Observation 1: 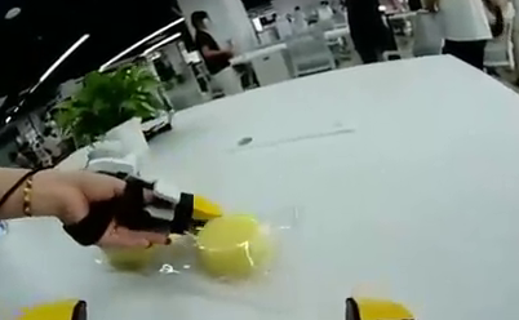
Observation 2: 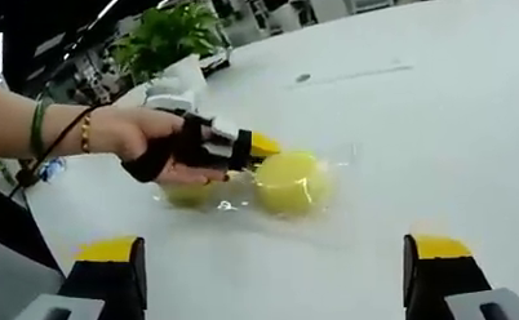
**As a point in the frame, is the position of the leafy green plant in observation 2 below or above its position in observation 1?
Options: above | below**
above

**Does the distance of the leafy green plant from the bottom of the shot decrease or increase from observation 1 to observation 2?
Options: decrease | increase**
increase

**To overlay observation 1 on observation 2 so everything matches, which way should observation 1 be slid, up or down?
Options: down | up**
up

